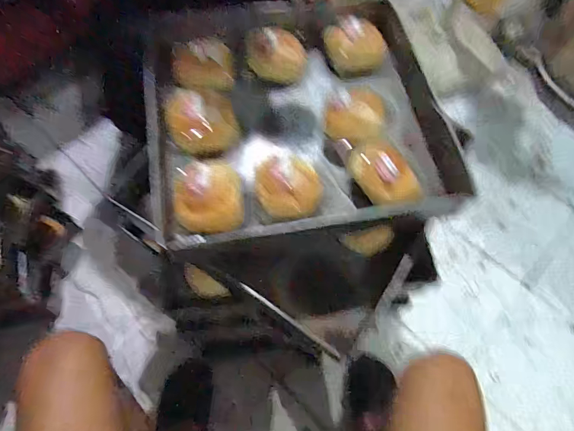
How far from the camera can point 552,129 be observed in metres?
1.33

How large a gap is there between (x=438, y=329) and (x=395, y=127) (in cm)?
61.3

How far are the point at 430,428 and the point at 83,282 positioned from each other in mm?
916

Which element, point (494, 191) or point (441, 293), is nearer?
point (441, 293)

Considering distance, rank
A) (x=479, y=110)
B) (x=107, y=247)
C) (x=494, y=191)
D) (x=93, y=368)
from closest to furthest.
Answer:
(x=93, y=368)
(x=107, y=247)
(x=494, y=191)
(x=479, y=110)

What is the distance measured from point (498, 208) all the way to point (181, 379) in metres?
1.01

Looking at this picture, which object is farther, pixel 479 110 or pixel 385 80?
pixel 479 110

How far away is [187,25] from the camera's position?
2.188 feet

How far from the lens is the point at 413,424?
457 millimetres

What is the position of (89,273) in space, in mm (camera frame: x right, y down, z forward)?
(-522, 154, 1053)

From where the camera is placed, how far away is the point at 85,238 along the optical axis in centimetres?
108.3

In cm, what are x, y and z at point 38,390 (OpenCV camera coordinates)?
(-29.7, 21.0, 47.7)

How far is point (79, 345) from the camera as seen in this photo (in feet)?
1.71

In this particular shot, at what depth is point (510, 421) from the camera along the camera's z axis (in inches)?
36.47

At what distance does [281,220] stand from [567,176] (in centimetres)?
111.7

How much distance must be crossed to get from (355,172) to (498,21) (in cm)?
129.5

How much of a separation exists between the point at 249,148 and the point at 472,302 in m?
0.74

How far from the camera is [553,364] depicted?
94.8 cm

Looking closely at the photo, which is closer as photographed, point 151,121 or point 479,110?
point 151,121

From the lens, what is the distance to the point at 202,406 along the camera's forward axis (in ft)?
3.02

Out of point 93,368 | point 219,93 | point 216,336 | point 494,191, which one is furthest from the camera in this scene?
point 494,191

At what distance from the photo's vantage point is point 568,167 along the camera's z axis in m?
1.23

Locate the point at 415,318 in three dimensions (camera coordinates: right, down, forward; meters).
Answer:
(0.336, 0.269, 1.042)
